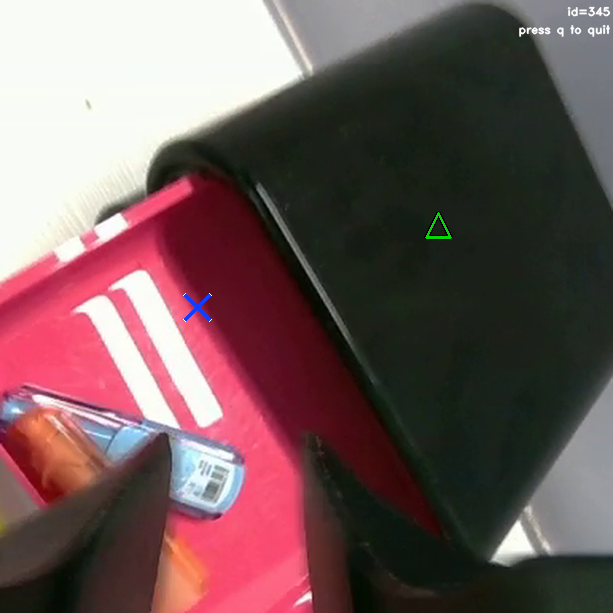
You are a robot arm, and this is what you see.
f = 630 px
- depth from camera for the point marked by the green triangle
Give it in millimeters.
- 227 mm
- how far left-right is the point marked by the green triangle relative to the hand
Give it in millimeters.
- 70 mm to the right
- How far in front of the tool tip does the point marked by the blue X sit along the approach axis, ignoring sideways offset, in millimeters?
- 86 mm
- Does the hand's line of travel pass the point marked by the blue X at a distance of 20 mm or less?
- no
